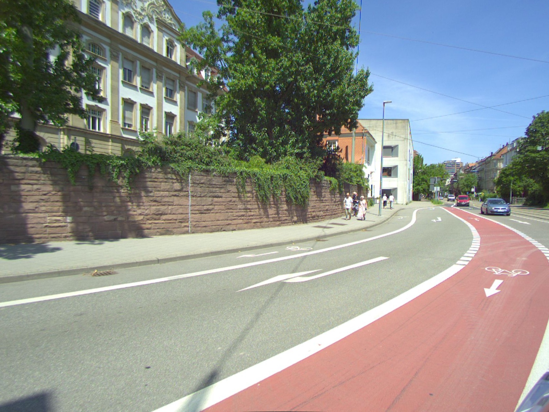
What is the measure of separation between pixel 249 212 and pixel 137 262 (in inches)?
272

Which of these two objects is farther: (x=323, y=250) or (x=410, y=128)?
(x=410, y=128)

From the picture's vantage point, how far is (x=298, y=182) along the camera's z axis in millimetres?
16700

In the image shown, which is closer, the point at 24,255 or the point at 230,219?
the point at 24,255

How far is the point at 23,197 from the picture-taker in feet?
31.7

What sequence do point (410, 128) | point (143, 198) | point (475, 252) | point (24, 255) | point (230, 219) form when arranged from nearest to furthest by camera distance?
point (24, 255) < point (475, 252) < point (143, 198) < point (230, 219) < point (410, 128)

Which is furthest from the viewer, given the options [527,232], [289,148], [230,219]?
[289,148]

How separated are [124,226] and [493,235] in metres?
14.0

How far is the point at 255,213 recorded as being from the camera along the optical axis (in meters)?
14.8

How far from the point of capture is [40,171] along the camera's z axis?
981cm

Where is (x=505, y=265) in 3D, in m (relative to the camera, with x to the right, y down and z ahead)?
(5.24, 1.30, 7.58)

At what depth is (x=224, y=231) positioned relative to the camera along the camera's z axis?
43.5 ft

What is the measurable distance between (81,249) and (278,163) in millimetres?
11708

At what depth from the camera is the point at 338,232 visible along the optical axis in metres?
14.8

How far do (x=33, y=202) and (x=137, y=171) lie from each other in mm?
2890

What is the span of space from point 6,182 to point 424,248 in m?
12.0

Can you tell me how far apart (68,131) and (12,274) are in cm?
2568

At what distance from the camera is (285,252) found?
32.3ft

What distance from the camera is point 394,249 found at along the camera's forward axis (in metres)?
10.1

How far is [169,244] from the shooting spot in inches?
399

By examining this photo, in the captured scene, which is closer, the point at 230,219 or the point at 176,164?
the point at 176,164

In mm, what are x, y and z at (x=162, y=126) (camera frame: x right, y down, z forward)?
(-12387, -8439, 38086)

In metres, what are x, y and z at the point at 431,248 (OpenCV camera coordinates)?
(4.75, 1.24, 10.18)
